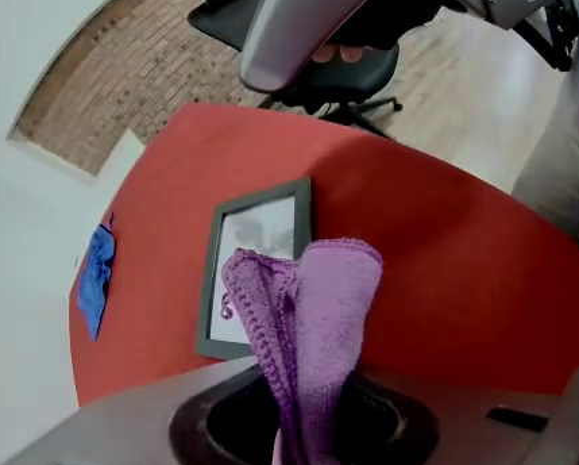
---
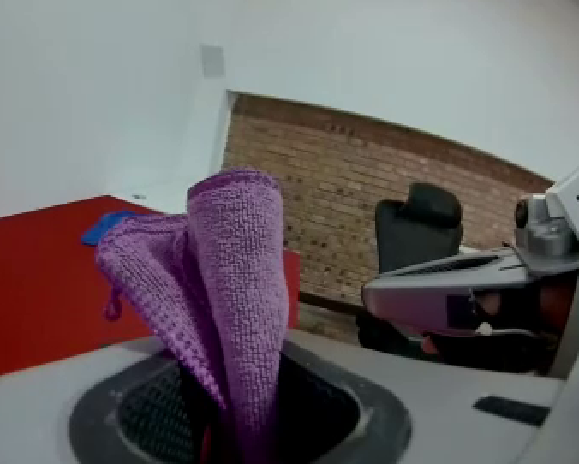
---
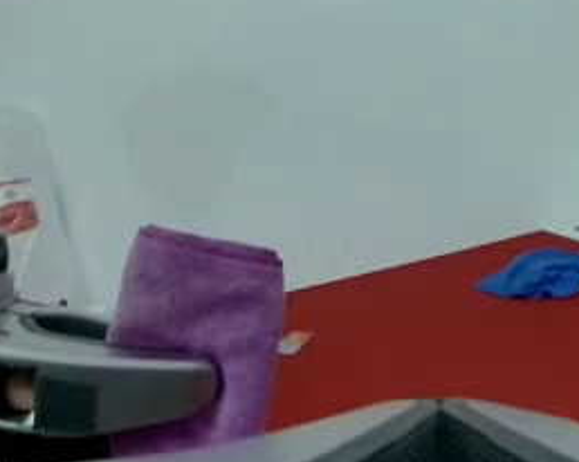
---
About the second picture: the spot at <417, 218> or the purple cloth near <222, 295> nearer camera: The purple cloth near <222, 295>
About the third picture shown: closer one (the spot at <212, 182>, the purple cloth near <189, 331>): The purple cloth near <189, 331>
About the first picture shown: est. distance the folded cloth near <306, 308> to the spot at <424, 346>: 8.8 centimeters
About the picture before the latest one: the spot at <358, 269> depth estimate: 207.4 centimeters
